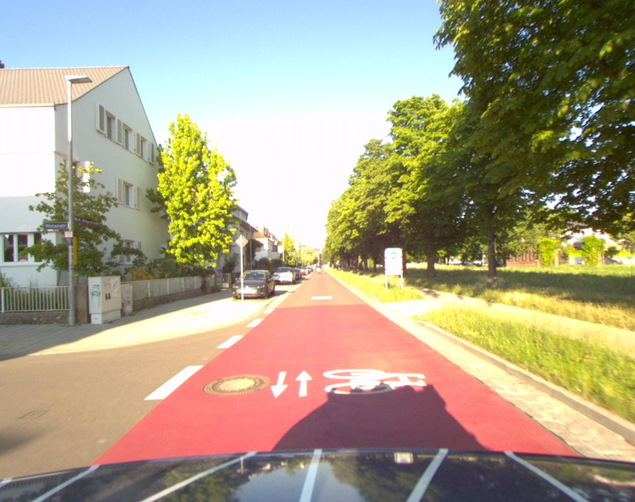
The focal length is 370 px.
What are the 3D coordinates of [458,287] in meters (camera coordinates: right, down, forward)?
(7.59, 1.97, 19.98)

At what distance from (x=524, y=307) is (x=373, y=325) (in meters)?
5.14

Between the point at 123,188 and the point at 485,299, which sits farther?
the point at 123,188

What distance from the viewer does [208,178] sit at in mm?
22220

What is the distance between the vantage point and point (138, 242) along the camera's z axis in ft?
64.3

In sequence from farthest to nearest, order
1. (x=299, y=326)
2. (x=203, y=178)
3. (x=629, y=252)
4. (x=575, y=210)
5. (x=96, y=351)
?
(x=629, y=252) → (x=203, y=178) → (x=575, y=210) → (x=299, y=326) → (x=96, y=351)

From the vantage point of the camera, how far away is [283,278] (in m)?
32.9

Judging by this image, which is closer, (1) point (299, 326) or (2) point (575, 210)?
(1) point (299, 326)

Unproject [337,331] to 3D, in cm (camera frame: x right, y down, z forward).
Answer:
(50, 213, 975)

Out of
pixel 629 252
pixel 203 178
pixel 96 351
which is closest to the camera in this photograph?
pixel 96 351

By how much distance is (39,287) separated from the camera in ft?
44.0

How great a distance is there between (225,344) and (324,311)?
5.50 meters

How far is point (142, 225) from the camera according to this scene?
66.4 ft

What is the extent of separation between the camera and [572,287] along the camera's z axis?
56.2 feet

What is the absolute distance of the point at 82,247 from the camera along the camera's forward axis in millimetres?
12060

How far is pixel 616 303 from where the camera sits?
36.4 feet

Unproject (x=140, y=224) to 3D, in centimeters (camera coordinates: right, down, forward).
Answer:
(-951, -138, 1993)

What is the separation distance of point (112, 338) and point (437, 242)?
2483 centimetres

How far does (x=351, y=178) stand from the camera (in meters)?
49.8

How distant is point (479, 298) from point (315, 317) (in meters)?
7.16

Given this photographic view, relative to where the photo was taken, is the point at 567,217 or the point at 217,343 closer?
the point at 217,343

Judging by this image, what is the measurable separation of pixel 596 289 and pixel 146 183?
22.9 meters

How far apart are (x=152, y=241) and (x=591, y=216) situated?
67.4 feet
